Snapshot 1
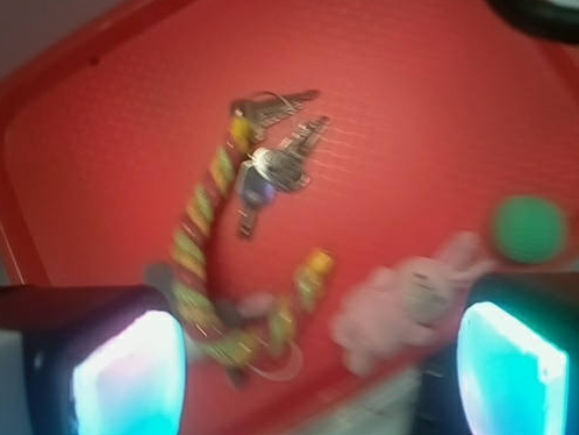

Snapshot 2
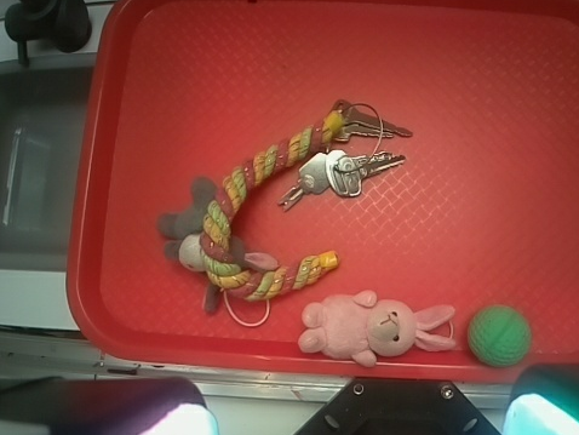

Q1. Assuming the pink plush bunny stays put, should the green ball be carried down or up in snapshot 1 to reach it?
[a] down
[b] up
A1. a

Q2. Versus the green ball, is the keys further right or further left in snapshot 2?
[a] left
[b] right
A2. a

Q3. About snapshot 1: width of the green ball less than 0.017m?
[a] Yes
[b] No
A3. b

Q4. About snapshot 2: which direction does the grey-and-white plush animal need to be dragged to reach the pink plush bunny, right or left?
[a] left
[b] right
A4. b

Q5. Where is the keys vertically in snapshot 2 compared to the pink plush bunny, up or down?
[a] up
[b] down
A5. a

